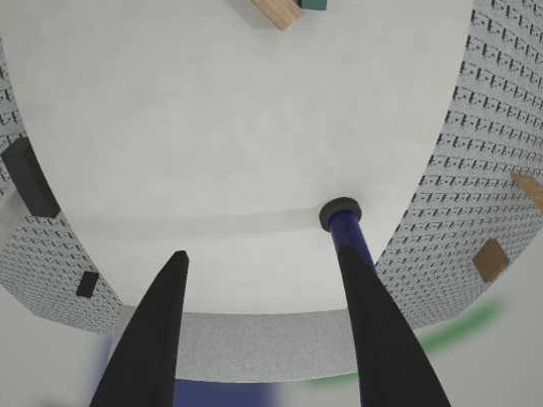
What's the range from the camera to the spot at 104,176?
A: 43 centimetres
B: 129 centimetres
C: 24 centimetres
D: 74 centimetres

A

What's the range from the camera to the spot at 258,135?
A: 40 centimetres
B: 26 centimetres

A

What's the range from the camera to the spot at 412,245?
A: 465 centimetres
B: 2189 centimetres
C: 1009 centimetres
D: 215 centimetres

D

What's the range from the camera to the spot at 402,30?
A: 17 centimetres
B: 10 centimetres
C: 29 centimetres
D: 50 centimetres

C

